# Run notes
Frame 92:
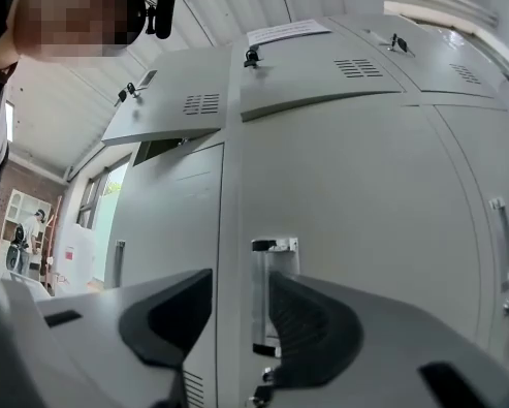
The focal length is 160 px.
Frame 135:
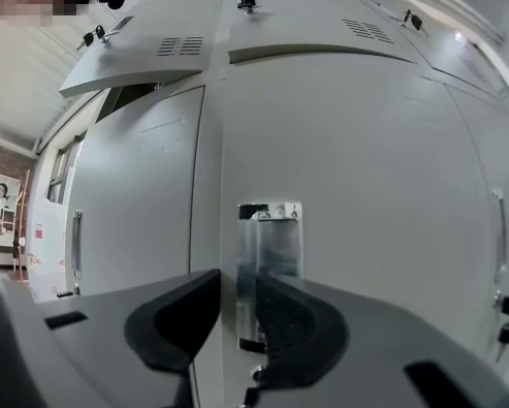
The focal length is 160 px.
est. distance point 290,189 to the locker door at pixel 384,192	8.2 centimetres
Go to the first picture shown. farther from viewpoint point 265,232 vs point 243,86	Point 243,86
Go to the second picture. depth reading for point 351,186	11.5 centimetres
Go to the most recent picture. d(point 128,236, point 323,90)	25.3 centimetres
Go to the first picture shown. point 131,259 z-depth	21.8 centimetres
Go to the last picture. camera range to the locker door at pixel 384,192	11.1 centimetres
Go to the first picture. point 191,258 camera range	18.1 centimetres
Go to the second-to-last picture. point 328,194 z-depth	15.0 centimetres
